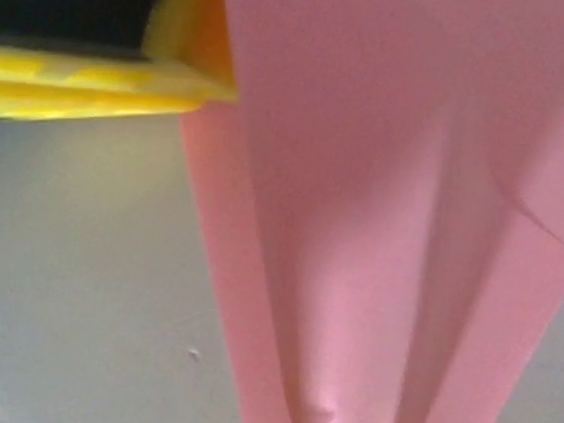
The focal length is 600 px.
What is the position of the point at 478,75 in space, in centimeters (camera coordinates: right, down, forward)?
(3.7, -2.6, 11.2)

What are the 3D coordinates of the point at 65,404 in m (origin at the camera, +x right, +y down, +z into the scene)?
(-0.041, 0.037, 0.117)

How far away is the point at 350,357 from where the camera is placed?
106 millimetres

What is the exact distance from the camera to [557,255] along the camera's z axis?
0.343 ft

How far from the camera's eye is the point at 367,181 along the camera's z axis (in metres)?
0.112

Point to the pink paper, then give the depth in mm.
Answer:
(363, 161), 113 mm

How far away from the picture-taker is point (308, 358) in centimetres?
10.7

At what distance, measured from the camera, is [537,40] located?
0.111 metres

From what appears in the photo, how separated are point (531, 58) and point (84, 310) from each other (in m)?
0.099

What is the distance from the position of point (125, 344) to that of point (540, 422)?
3.12 inches

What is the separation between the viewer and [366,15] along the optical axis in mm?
119

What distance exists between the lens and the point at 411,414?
104 millimetres

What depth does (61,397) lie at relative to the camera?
0.384ft

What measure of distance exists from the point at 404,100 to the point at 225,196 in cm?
3.9
